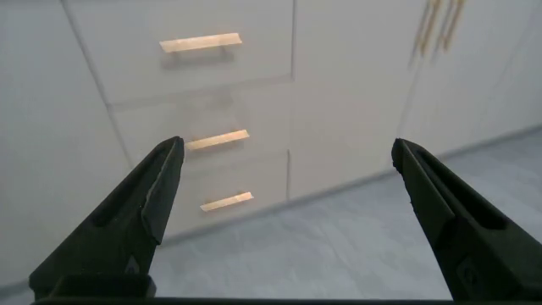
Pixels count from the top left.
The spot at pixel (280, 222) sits 98 cm from the camera.
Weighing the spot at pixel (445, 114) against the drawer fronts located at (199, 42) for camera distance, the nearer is the drawer fronts located at (199, 42).
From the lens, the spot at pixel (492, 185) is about 111 cm away.
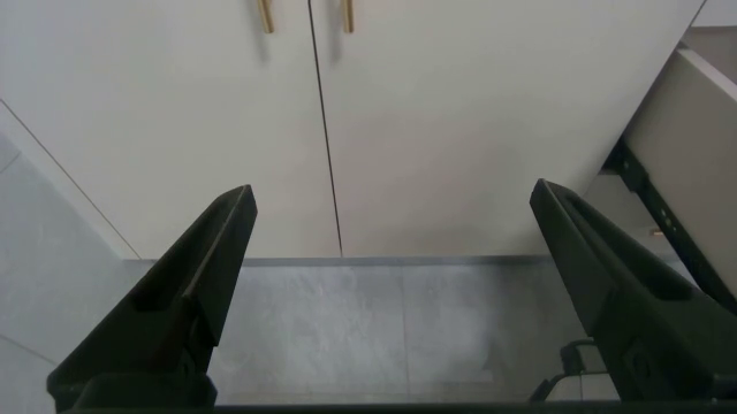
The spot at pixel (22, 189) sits 52 cm from the camera.
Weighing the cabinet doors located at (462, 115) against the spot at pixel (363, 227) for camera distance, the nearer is the cabinet doors located at (462, 115).
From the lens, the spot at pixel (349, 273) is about 81 cm away.
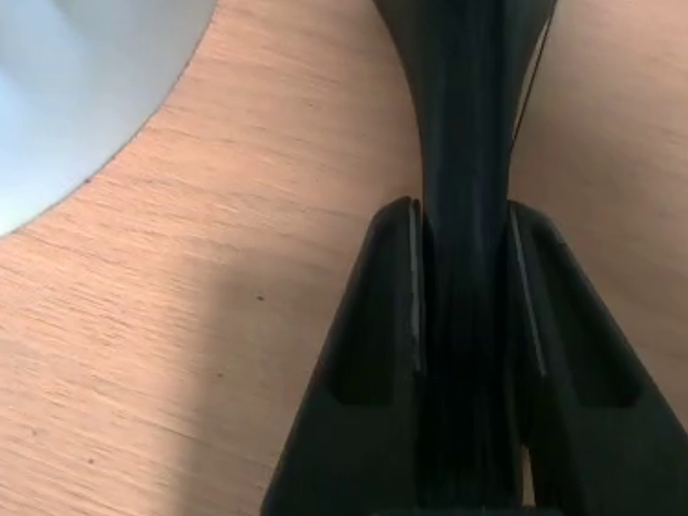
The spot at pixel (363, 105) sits 15 cm from the camera.
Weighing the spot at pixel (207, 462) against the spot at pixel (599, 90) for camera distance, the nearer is the spot at pixel (207, 462).
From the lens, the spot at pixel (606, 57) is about 15 cm away.
